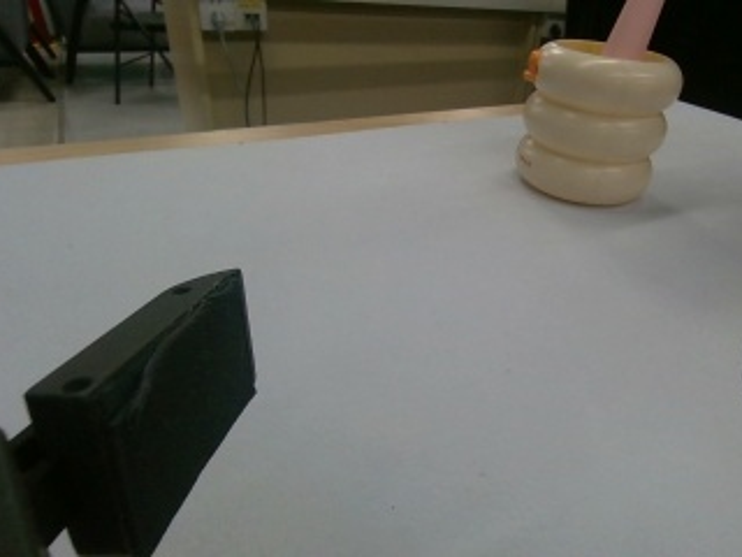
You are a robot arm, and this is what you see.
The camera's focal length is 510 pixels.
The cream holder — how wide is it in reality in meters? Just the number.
0.096
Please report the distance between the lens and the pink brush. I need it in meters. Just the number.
0.325
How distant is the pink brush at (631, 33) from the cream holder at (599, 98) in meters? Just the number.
0.048
